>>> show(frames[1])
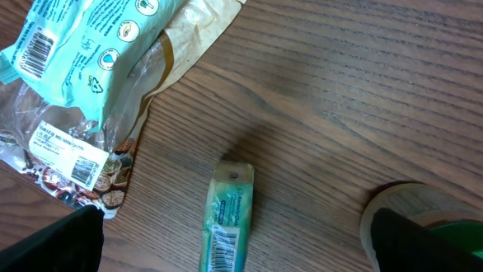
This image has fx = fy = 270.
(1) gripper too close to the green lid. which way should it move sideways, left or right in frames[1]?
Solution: Left
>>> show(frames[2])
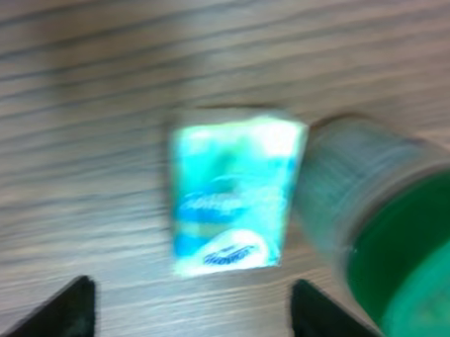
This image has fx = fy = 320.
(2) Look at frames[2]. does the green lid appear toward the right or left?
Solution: Right
